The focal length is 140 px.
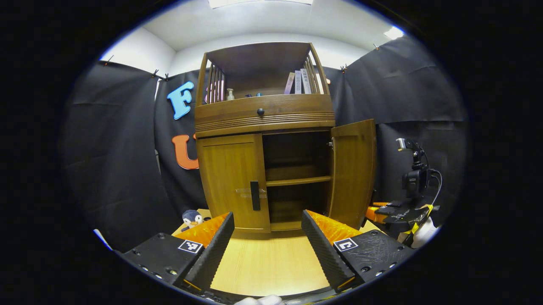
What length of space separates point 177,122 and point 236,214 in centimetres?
86.6

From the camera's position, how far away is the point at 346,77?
951mm

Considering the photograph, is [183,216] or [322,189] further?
[322,189]

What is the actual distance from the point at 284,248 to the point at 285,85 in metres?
1.03

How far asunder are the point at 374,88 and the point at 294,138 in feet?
2.62

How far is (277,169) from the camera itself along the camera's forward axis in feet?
2.31

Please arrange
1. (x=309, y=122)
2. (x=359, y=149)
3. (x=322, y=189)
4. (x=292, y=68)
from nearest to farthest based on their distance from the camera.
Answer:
(x=359, y=149), (x=309, y=122), (x=322, y=189), (x=292, y=68)

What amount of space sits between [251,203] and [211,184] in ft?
0.59

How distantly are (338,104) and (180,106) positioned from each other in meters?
1.29

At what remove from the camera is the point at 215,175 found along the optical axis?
0.49 meters

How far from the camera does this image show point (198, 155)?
479mm

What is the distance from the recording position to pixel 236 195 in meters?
0.50

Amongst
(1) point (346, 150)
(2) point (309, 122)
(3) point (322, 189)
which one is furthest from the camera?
(3) point (322, 189)

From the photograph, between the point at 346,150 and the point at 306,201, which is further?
the point at 306,201

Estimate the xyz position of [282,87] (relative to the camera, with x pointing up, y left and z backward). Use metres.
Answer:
(0.498, -0.083, -0.775)

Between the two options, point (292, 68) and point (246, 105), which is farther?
point (292, 68)

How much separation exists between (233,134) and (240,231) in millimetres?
506

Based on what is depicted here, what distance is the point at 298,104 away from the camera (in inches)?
17.69

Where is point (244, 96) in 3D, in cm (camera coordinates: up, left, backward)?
(42.1, 16.0, -77.1)

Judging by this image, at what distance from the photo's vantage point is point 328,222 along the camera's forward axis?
10.9cm

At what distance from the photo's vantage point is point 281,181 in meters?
0.50

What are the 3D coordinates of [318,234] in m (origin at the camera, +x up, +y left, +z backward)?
(-0.077, -0.042, -0.092)

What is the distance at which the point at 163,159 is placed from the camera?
81.8 cm
